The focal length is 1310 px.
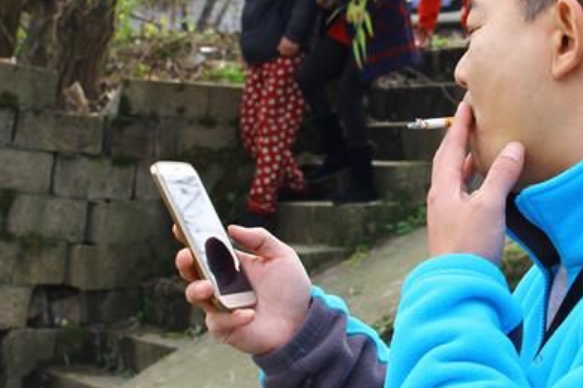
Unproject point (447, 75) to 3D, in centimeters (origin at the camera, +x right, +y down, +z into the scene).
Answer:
(92, -70, 771)

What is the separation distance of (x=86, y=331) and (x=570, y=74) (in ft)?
20.3

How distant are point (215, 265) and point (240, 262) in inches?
4.0

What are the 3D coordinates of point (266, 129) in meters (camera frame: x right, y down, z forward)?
(-0.14, -0.34, 7.02)

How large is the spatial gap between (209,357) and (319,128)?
5.83 feet

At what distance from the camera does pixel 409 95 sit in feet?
25.5

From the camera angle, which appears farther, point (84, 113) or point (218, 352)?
point (84, 113)

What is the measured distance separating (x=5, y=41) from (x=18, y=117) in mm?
972

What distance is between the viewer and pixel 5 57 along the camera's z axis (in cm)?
803

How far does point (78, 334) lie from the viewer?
7.41 meters

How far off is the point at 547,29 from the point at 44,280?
610 cm

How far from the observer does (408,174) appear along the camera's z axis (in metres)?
6.88

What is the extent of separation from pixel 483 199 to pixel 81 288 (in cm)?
607

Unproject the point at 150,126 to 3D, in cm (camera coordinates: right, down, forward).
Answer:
(-80, -38, 751)

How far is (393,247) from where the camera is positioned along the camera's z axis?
647 cm

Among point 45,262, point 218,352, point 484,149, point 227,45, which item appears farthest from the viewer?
point 227,45

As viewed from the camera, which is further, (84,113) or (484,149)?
(84,113)

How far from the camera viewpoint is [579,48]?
4.80 feet

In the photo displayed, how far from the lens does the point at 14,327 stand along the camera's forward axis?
23.9 feet

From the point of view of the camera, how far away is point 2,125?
7166mm

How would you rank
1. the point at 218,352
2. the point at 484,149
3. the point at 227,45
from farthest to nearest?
the point at 227,45
the point at 218,352
the point at 484,149

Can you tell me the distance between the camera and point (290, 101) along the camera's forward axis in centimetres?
702

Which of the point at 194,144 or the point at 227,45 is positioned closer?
the point at 194,144
